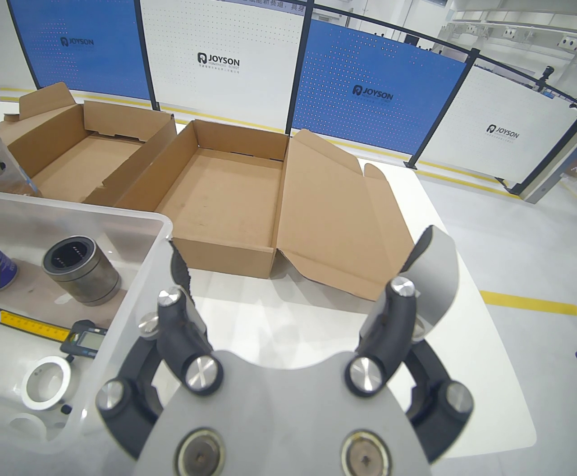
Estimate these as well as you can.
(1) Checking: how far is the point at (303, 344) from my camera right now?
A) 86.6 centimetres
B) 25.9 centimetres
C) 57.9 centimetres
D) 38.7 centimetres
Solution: B)
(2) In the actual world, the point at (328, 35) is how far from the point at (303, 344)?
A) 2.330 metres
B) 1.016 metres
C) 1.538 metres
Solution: A)
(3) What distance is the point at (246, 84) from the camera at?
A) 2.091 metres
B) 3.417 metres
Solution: A)
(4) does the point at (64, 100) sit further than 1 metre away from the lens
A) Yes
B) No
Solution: B)
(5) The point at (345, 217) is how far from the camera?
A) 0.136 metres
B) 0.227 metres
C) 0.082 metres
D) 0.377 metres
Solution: D)
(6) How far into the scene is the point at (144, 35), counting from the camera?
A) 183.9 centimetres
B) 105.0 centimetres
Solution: A)
